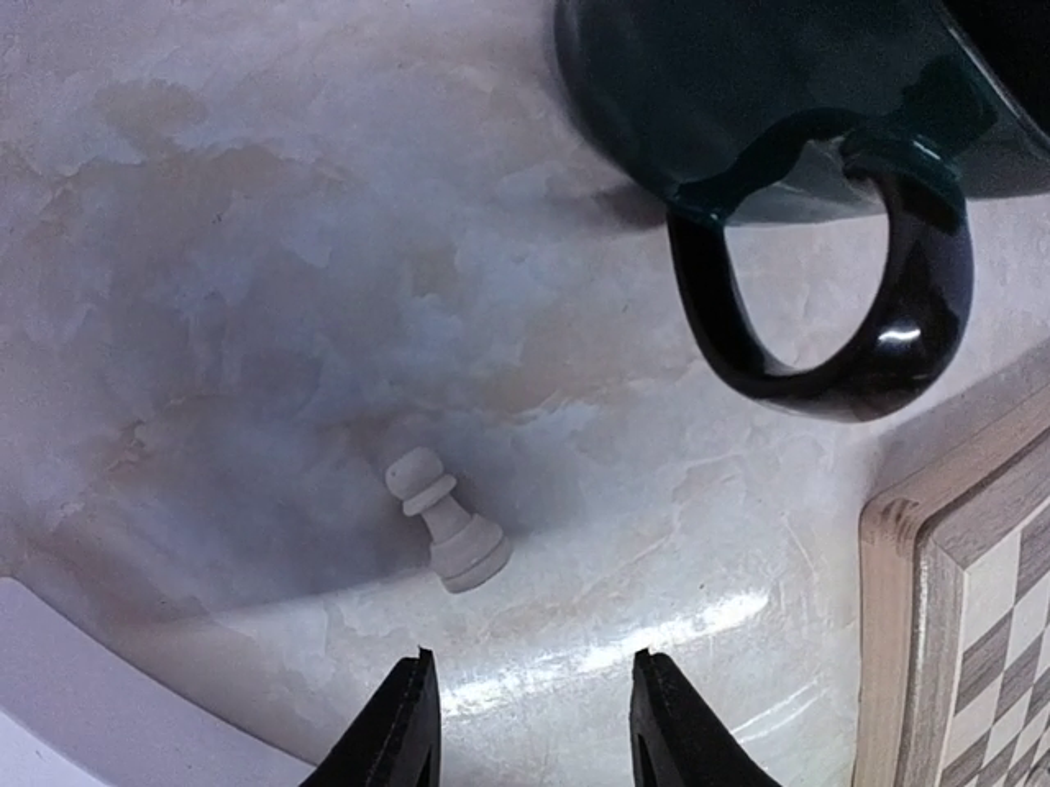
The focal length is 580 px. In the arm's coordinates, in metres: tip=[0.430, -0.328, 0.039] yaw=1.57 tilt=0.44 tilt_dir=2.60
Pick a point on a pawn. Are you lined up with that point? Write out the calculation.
Pawn: pixel (471, 548)
Going straight down, the gripper lands at: (502, 615)
Error right in the picture ≈ -0.006 m
Error up in the picture ≈ 0.017 m
Picture right, in the arm's axes = (cos(yaw), sin(yaw)) = (cos(1.57), sin(1.57)) = (0.001, 1.000)
Picture up, in the arm's axes = (-sin(yaw), cos(yaw)) = (-1.000, 0.001)
Move = error right × picture right + error up × picture up = -0.006 × (0.001, 1.000) + 0.017 × (-1.000, 0.001) = (-0.017, -0.006) m
Goal = tip + move = (0.430, -0.328) + (-0.017, -0.006) = (0.413, -0.334) m
Length of the move = √((-0.017)² + (-0.006)²) = 0.018 m
Lined up (within 0.02 m)? 0.018 < 0.02, so yes
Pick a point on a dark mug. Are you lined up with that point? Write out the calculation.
Dark mug: pixel (775, 105)
Going straight down, the gripper lands at: (502, 615)
Error right in the picture ≈ 0.026 m
Error up in the picture ≈ 0.089 m
Picture right, in the arm's axes = (cos(yaw), sin(yaw)) = (cos(1.57), sin(1.57)) = (0.001, 1.000)
Picture up, in the arm's axes = (-sin(yaw), cos(yaw)) = (-1.000, 0.001)
Move = error right × picture right + error up × picture up = 0.026 × (0.001, 1.000) + 0.089 × (-1.000, 0.001) = (-0.089, 0.026) m
Goal = tip + move = (0.430, -0.328) + (-0.089, 0.026) = (0.341, -0.302) m
Length of the move = √((-0.089)² + 0.026²) = 0.093 m
Lined up (within 0.02 m)? 0.093 ≥ 0.02, so no
